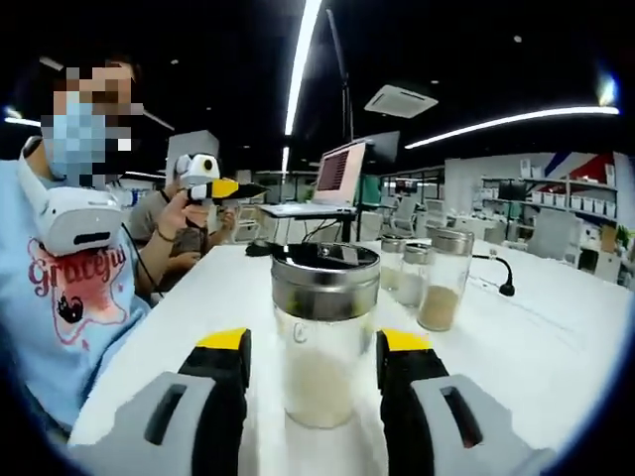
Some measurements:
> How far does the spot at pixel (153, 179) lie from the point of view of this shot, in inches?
It's 170.6 inches away.
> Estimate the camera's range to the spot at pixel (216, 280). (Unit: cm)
36.1 centimeters, roughly.
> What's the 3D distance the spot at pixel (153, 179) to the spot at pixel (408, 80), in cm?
The distance is about 619.6 centimeters.
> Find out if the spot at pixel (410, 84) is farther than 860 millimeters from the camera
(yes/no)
yes
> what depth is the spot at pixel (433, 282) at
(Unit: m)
Approximately 0.214 meters.
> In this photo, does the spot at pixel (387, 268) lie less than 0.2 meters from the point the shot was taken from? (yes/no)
no
